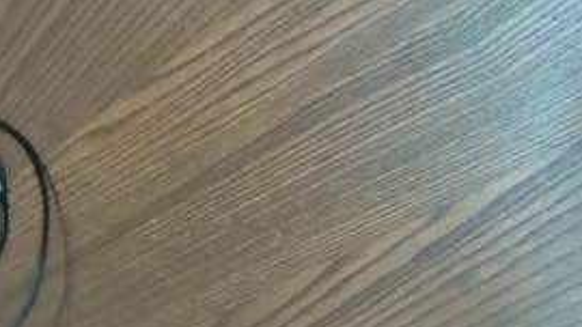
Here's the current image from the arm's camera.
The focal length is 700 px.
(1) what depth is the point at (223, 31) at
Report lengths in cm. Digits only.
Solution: 45
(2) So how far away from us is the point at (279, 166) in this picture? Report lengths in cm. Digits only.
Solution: 44
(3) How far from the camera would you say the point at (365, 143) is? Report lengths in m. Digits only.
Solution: 0.41
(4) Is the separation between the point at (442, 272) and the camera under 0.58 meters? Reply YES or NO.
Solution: YES
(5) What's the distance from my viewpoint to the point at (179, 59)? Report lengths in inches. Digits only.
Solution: 18
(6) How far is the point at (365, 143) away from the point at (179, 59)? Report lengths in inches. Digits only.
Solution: 5
